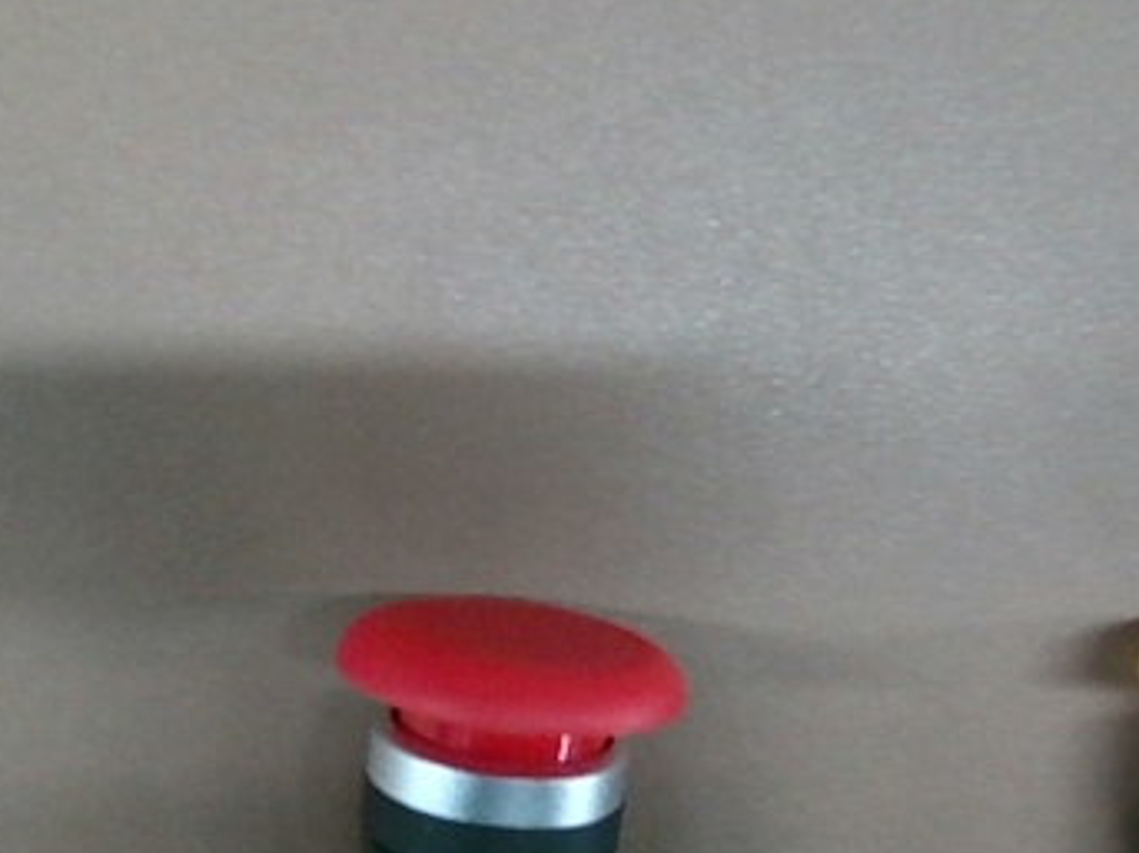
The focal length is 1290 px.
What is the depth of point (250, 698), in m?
0.158
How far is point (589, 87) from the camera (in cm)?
15.3
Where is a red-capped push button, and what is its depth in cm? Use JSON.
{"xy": [506, 685], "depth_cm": 13.3}
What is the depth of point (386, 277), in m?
0.154
